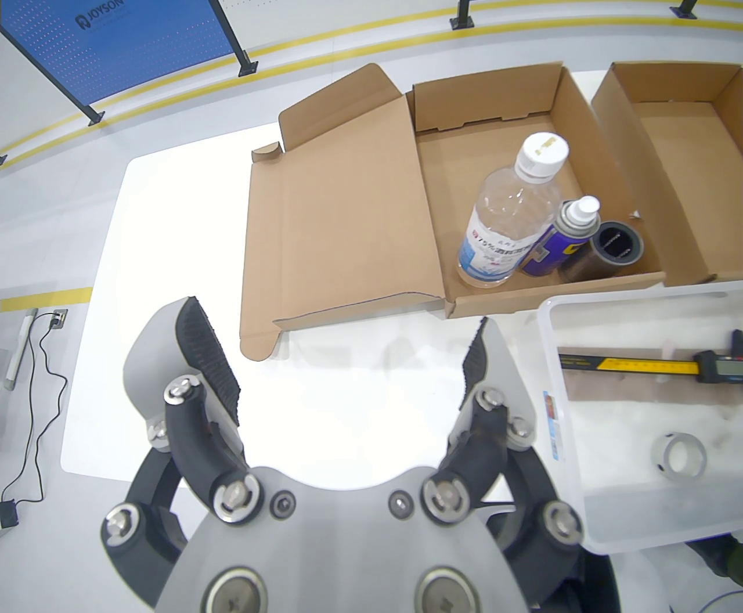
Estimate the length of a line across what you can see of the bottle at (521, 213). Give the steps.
Physical size ≈ 6.2 cm
Edge pixels: (479, 195), (548, 225)
Size in pixels = √((548 − 479)² + (225 − 195)²) = 75 px
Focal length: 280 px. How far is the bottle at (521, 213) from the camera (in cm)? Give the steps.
Distance = focal length × physical size / size in pixels = 280 × 6.2 / 75 = 23.1 cm
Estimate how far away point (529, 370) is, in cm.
31.0
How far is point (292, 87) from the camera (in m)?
1.718
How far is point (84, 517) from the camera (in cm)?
113.4
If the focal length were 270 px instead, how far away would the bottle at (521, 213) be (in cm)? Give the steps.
Distance = focal length × physical size / size in pixels = 270 × 6.2 / 75 = 22.3 cm
